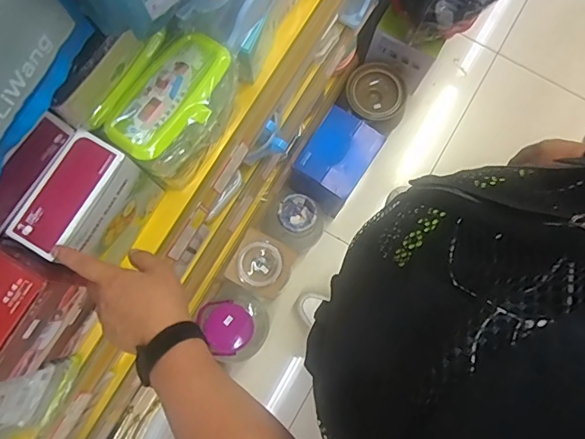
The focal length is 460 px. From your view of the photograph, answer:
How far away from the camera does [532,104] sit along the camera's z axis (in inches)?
61.04

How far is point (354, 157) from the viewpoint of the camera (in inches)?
48.44

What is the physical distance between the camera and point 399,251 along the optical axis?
0.333 metres

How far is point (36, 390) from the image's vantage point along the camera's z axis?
56.7 centimetres

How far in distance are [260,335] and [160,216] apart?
70.0 centimetres

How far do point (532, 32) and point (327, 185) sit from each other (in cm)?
101.7

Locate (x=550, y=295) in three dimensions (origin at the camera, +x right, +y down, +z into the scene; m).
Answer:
(0.121, 0.036, 0.216)

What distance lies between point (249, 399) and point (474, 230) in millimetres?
244

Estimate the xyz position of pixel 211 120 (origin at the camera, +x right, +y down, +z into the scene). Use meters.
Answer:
(-0.098, -0.120, 0.557)

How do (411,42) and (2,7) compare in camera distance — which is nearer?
(2,7)

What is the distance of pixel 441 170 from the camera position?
1.553 meters

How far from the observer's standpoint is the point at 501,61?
155.7 cm

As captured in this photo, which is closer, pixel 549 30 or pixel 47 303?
pixel 47 303

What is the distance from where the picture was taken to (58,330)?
1.730ft

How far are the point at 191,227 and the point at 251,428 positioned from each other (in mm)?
390

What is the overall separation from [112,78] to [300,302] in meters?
0.956

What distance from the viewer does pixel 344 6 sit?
1.026 metres

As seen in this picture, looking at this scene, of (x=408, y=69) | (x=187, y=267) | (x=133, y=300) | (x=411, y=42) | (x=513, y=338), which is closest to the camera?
(x=513, y=338)

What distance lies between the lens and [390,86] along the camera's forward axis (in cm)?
139.0

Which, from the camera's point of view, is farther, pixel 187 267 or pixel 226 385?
pixel 187 267

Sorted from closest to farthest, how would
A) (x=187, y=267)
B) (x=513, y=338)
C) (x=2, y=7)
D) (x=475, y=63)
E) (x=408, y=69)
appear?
(x=513, y=338) < (x=2, y=7) < (x=187, y=267) < (x=408, y=69) < (x=475, y=63)

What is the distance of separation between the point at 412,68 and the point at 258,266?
0.766m

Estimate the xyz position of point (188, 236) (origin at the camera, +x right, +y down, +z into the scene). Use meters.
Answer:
(-0.159, 0.026, 0.710)
